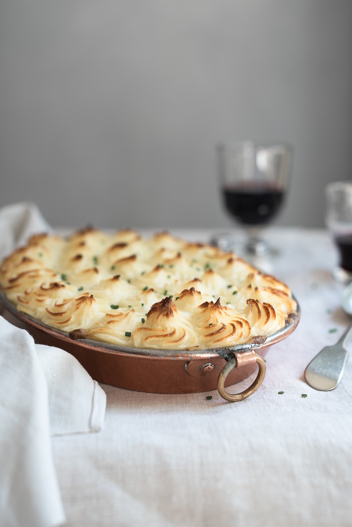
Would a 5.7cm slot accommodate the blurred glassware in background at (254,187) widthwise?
no

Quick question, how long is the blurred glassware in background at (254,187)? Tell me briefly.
At its longest, the blurred glassware in background at (254,187) measures roughly 13.4cm.

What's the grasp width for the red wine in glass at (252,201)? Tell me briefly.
The red wine in glass at (252,201) is approximately 6.6cm in width.

